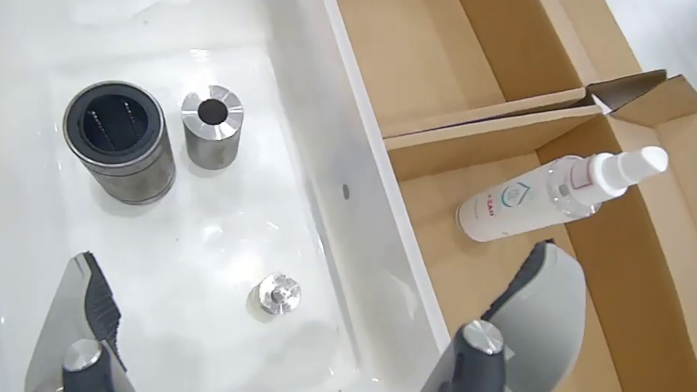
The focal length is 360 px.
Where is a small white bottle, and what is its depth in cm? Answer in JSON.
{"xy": [565, 189], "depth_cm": 20.6}
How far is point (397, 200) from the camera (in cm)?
18.5
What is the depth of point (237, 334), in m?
0.247
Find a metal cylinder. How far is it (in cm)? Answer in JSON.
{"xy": [114, 126], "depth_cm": 21.7}
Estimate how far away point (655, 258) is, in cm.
25.9
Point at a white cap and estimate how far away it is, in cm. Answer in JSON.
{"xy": [612, 173], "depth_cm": 18.5}
